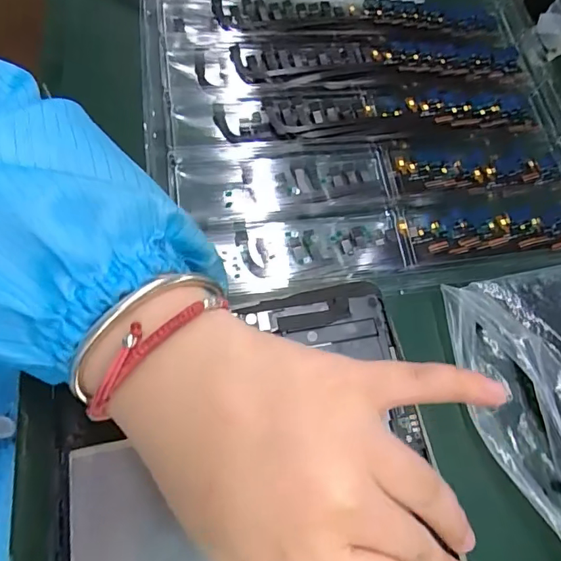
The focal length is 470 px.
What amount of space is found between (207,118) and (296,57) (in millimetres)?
68

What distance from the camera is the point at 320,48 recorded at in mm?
294

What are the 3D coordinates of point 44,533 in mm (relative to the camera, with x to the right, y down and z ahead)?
(-100, 107, 212)

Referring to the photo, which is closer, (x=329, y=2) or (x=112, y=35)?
(x=329, y=2)

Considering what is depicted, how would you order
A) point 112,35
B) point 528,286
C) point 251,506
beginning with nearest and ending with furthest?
point 251,506
point 528,286
point 112,35

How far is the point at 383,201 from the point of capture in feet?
0.870

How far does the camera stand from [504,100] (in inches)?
11.53

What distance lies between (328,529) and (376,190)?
18.4 cm

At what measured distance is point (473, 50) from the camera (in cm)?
30.4

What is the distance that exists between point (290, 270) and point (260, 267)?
0.052 feet

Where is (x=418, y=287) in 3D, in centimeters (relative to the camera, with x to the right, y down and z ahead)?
(7.4, 0.4, 25.2)

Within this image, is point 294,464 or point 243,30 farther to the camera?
point 243,30

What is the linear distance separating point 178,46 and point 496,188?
0.214 meters

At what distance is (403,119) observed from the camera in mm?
286

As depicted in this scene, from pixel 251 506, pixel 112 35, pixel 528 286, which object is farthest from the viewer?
pixel 112 35

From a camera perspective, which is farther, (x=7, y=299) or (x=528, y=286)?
(x=528, y=286)

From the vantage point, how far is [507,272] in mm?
256

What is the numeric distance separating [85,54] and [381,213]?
0.960 feet

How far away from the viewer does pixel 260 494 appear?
0.144 metres

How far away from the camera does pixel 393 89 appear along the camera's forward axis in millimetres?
290

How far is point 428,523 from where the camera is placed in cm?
16.4

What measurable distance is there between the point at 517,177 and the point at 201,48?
0.702 feet

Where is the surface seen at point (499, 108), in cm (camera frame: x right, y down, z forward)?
(13.9, -10.9, 29.0)
